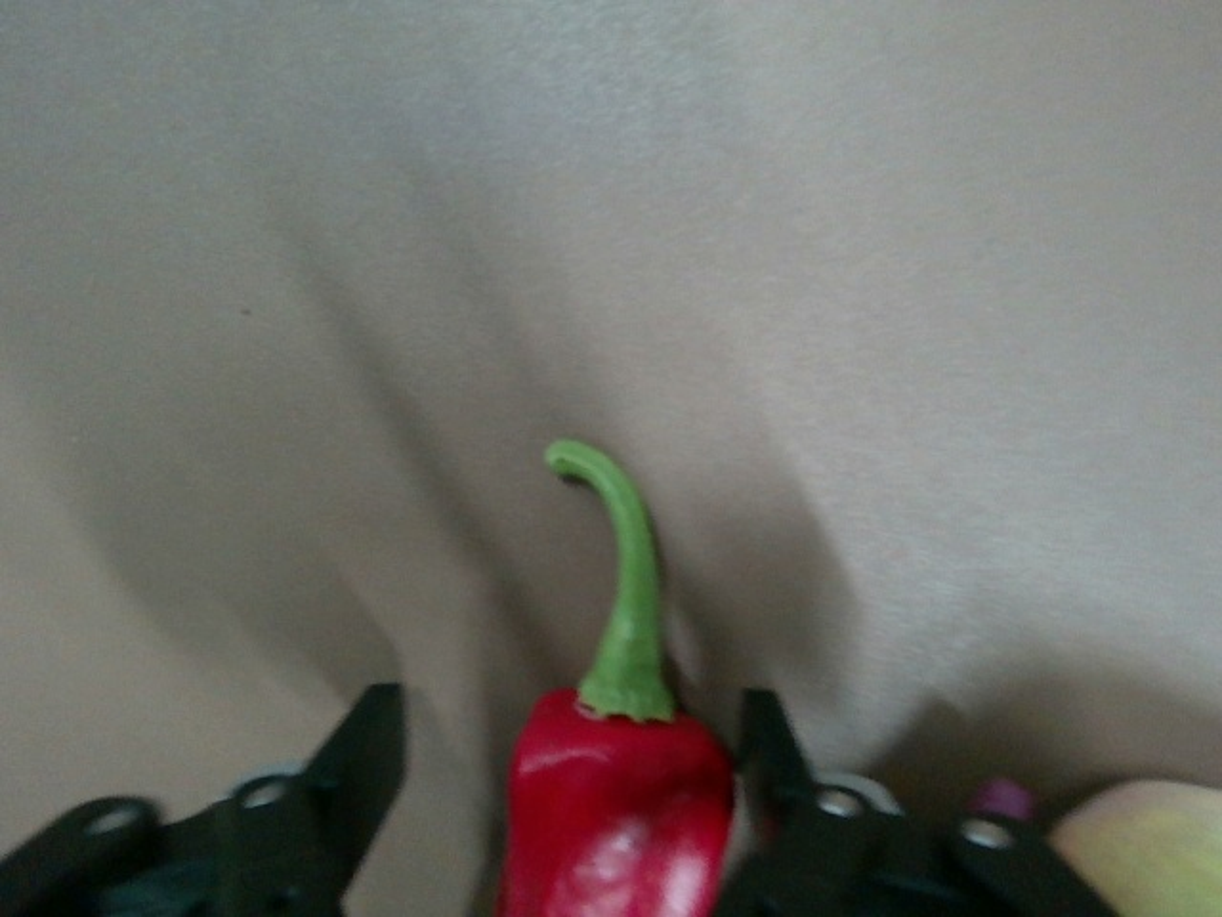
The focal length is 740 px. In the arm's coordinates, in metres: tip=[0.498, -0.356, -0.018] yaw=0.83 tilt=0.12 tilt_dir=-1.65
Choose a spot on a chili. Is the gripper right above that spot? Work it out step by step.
Chili: pixel (615, 812)
Going straight down, the gripper lands at: (570, 746)
Gap right in the image ~ 0.014 m
Gap up in the image ~ 0.011 m, ignoring height (the point only appears below the landing spot because of the viewpoint)
Image right, in the arm's axes = (cos(yaw), sin(yaw)) = (cos(0.83), sin(0.83)) = (0.675, 0.738)
Image up, in the arm's axes = (-sin(yaw), cos(yaw)) = (-0.738, 0.675)
Move = gap right * image right + gap up * image up = 0.014 * (0.675, 0.738) + 0.011 * (-0.738, 0.675) = (0.001, 0.018) m
New position = tip + move = (0.498, -0.356) + (0.001, 0.018) = (0.499, -0.338) m
Length of the move = sqrt(0.001**2 + 0.018**2) = 0.018 m
Lined up (within 0.02 m)? 0.018 < 0.02, so yes
